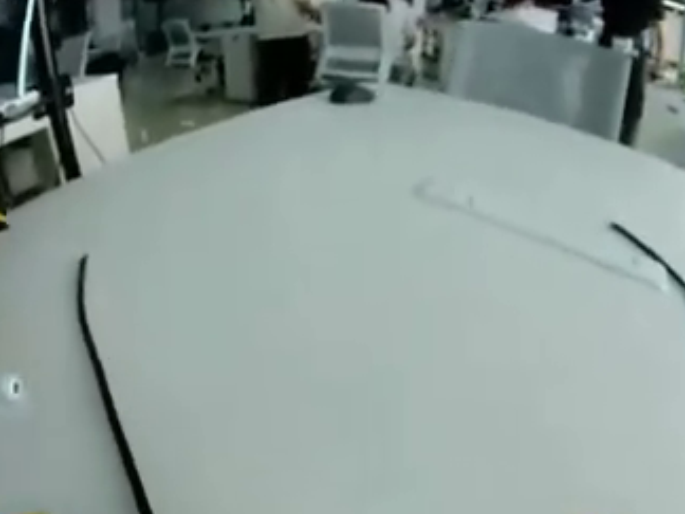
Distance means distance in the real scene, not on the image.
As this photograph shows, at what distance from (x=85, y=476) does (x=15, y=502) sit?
4.9 centimetres

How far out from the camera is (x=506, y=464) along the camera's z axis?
0.218 meters

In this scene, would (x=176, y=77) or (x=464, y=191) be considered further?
(x=176, y=77)

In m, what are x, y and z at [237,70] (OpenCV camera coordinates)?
(-0.923, -1.753, 3.840)

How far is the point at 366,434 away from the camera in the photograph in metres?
0.236

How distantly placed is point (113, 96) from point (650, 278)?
6.659 ft

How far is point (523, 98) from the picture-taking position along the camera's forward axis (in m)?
0.975

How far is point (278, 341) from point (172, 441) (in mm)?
102

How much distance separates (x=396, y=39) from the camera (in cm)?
282.7

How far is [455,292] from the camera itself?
352 millimetres

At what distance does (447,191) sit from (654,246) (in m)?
0.268

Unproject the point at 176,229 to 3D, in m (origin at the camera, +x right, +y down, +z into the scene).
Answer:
(-0.169, -0.031, 0.439)

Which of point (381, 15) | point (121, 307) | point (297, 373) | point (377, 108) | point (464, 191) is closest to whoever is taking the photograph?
point (297, 373)

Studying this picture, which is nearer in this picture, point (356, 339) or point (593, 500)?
point (593, 500)

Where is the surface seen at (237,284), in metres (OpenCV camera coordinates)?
(-0.085, 0.022, 0.357)

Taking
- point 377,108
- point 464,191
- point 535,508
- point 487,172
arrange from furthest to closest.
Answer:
point 377,108 → point 487,172 → point 464,191 → point 535,508

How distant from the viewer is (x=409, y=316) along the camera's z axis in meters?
0.326

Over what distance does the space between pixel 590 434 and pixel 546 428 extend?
0.103ft

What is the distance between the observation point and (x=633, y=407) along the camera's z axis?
0.247 metres

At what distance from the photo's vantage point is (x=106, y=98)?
5.562ft

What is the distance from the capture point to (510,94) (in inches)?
38.98

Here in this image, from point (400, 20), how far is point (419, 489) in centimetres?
321.8

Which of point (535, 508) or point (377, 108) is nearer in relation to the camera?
point (535, 508)
